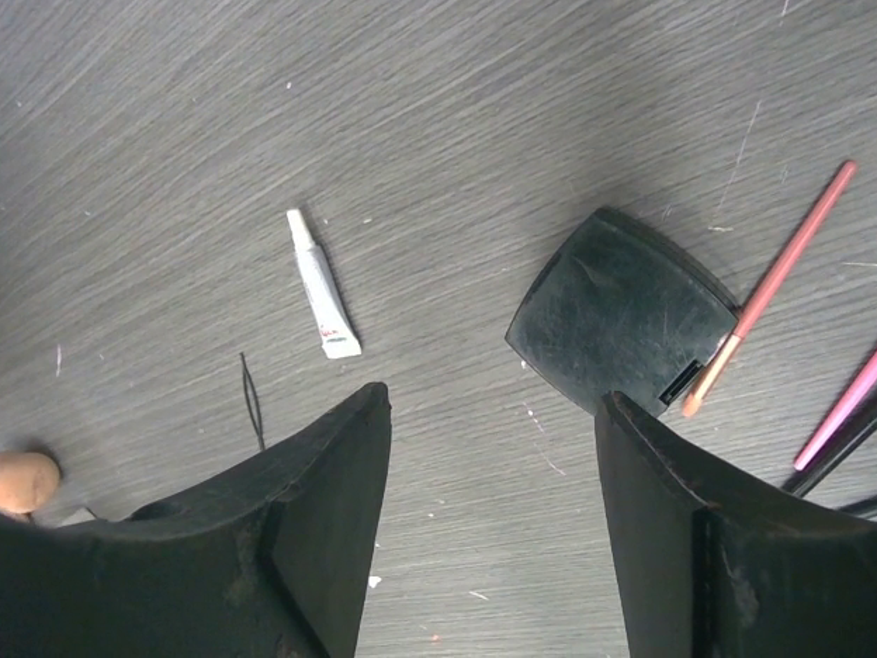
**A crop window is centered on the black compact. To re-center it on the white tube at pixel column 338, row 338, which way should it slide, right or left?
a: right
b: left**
b

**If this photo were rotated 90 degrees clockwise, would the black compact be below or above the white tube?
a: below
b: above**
a

